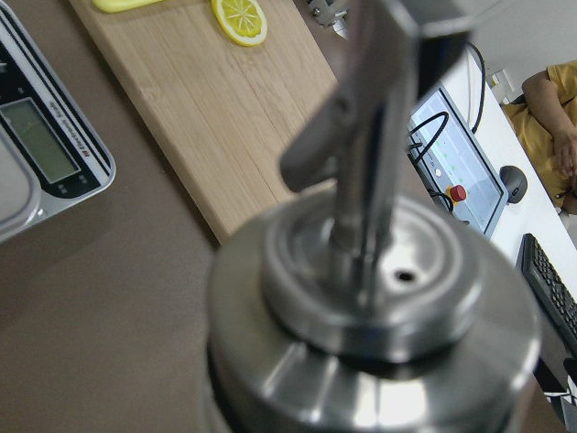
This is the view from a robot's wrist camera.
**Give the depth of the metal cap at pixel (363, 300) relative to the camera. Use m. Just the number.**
0.112

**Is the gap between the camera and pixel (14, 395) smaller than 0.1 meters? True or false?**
false

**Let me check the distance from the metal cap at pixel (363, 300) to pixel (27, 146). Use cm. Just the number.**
23.7

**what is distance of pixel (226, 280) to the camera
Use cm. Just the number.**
13.2

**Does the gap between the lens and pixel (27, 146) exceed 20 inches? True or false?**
false

